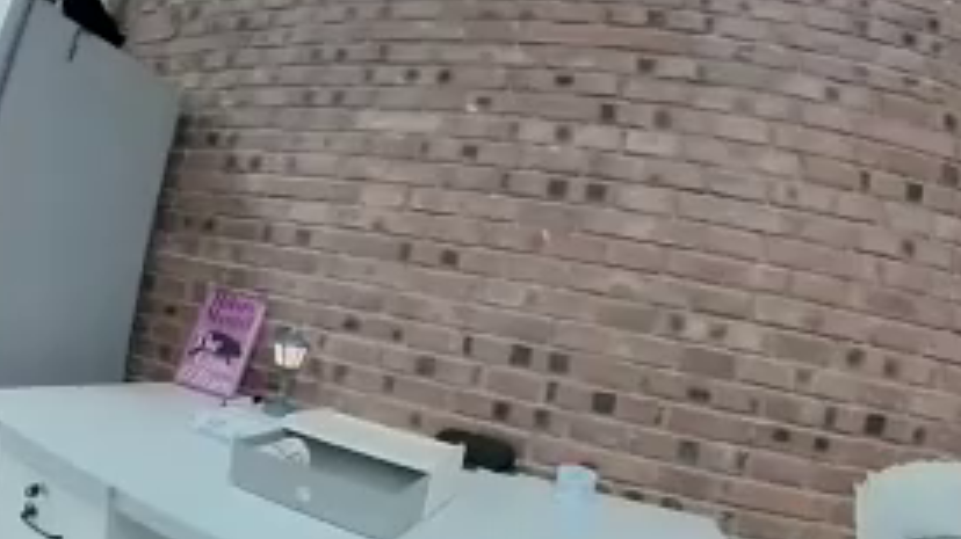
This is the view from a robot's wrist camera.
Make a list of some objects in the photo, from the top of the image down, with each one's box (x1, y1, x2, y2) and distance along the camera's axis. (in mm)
- pink book: [178, 285, 265, 400], 1182 mm
- black object: [435, 428, 519, 473], 984 mm

